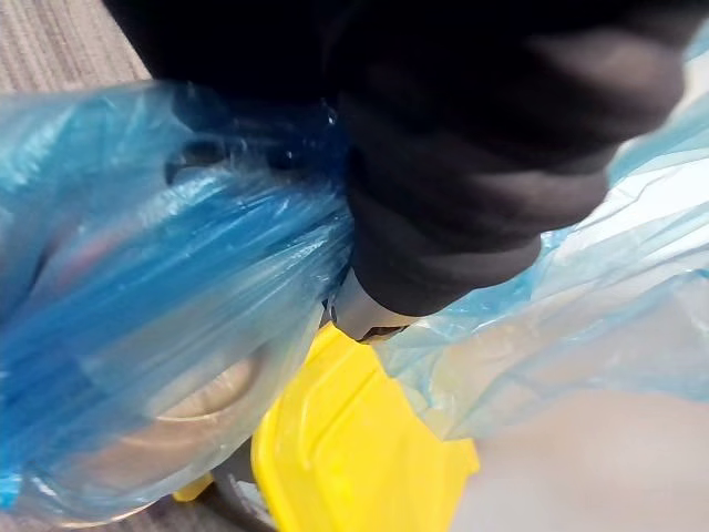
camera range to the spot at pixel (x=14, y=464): 9.9 centimeters
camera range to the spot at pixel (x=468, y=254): 7.6 centimeters
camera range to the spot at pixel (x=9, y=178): 8.7 centimeters
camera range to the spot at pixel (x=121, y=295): 10.3 centimeters
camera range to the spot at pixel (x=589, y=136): 5.6 centimeters
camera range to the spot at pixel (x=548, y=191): 7.2 centimeters
